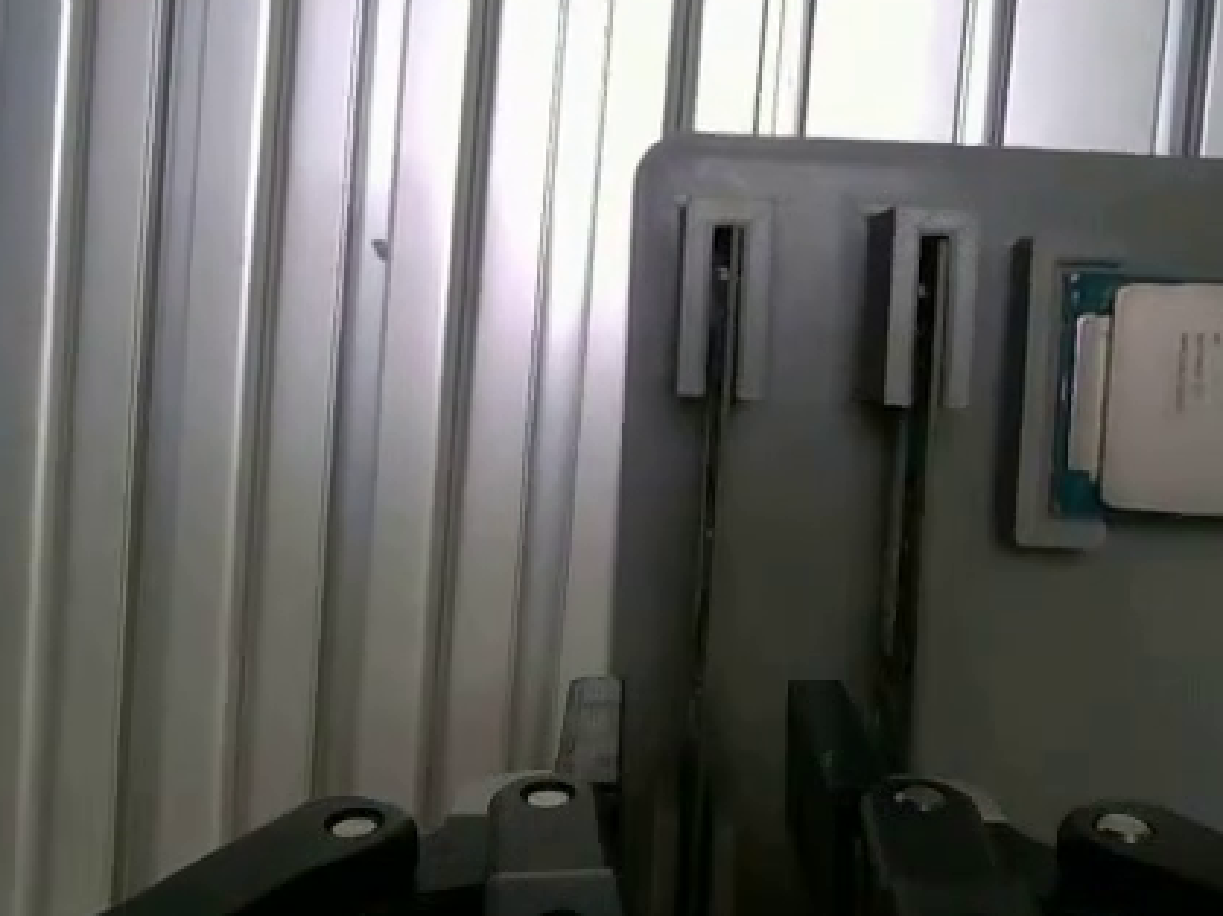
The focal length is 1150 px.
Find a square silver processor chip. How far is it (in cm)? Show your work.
Pixel: (1215, 360)
Edge pixels: (1202, 516), (1214, 283)
Size in pixels = sqrt((1214 - 1202)^2 + (516 - 283)^2) = 233 px
Actual size ≈ 4.3 cm
Depth = focal length * actual size / size in pixels = 1150 * 4.3 / 233 = 21.2 cm
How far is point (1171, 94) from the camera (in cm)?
22.7
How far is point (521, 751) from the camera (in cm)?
23.5
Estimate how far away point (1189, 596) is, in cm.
22.4
